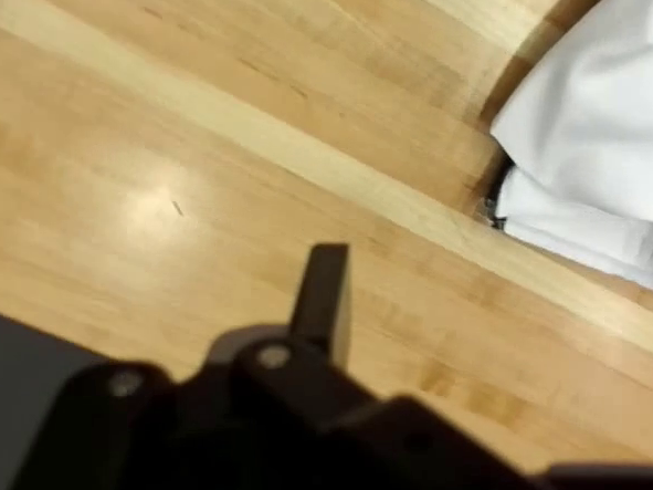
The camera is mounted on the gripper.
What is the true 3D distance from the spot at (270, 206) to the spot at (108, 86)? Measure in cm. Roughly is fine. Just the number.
12
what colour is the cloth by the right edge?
The cloth is white.
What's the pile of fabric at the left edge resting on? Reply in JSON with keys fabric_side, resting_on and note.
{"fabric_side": "right", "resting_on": "wooden surface", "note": "the fabric is at the right edge, not the left"}
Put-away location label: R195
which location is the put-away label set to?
R195
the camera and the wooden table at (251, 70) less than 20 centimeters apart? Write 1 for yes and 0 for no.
0
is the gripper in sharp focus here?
No, it's blurry
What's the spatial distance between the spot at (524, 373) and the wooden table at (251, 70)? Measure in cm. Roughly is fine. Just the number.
29
